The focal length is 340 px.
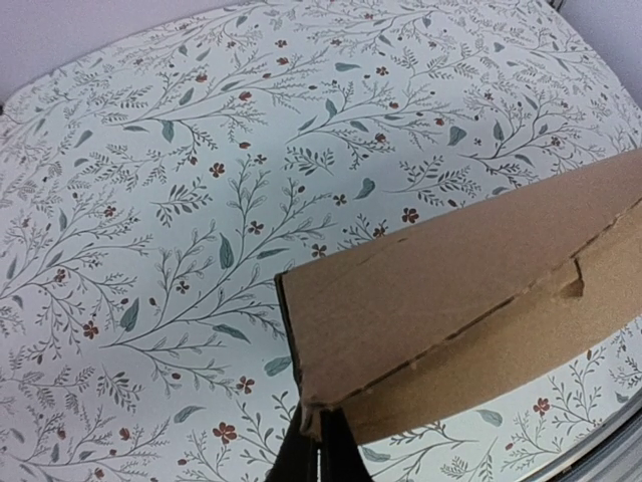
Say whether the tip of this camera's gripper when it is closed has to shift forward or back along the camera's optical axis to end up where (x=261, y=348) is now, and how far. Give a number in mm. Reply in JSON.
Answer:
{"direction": "forward", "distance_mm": 180}

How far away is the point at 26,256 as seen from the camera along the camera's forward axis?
30.3cm

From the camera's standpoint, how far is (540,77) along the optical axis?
402 millimetres

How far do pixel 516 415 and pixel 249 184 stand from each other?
1.106 feet

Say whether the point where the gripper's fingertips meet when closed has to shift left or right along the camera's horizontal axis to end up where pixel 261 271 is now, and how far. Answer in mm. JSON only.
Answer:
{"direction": "left", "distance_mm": 50}

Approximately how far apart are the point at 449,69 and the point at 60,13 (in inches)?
23.22

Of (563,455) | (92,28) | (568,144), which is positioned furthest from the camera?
(92,28)

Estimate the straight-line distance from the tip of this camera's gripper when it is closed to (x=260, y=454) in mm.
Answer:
32

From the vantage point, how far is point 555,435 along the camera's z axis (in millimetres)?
234

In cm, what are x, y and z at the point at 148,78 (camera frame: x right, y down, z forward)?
(-23.0, -21.4, 39.6)

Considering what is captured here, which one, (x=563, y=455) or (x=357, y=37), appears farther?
(x=357, y=37)

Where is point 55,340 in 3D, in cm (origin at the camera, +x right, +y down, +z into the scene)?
(-26.9, 10.8, 26.9)

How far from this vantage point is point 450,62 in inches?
15.81

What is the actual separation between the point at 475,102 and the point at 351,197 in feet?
0.71

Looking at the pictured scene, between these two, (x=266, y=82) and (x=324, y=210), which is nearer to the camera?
(x=324, y=210)

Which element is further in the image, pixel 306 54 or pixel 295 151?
pixel 306 54

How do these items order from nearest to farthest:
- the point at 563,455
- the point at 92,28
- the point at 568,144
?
the point at 563,455 < the point at 568,144 < the point at 92,28

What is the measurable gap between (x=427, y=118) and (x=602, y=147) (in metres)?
0.28

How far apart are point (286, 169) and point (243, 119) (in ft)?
0.28

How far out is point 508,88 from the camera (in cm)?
38.8

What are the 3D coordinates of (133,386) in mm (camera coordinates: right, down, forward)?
(-165, 135, 258)

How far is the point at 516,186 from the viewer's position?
330 millimetres

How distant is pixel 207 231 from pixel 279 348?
0.13 meters

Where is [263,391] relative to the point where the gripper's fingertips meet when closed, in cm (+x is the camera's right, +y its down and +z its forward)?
(-4.5, 7.5, 16.7)

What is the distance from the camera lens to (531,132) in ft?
1.18

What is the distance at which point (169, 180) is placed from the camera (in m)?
0.33

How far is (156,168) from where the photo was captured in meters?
0.34
